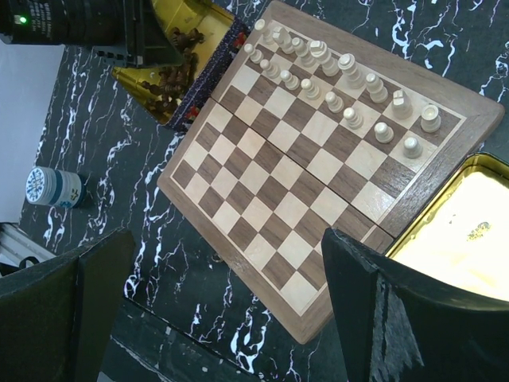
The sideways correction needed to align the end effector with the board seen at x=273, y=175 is 1.8 inches to the right.
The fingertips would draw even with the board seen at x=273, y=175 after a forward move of 7.2 inches.
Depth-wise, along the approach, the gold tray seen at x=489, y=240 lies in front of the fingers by 2.9 inches.
